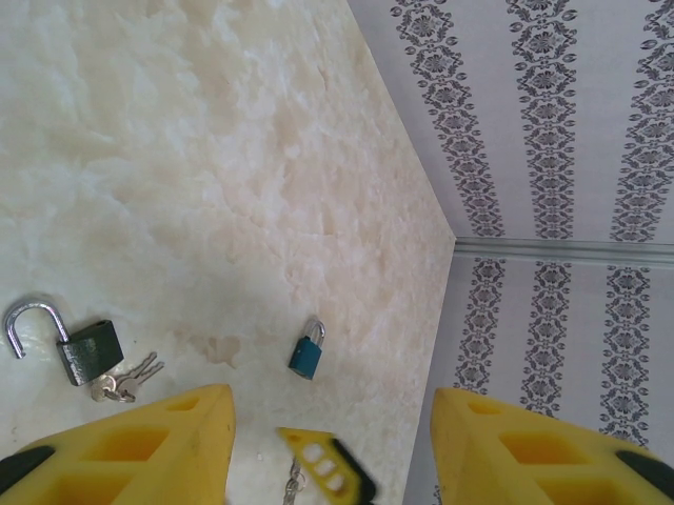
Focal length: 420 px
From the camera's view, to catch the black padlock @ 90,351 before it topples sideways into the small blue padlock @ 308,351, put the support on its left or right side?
Right.
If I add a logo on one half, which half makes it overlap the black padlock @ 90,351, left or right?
Left.
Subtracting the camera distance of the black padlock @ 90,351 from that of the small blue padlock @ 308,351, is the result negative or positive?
Positive.
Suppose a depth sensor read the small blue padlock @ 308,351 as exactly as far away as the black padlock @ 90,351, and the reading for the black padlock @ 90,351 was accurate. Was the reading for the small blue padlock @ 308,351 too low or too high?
Too low.
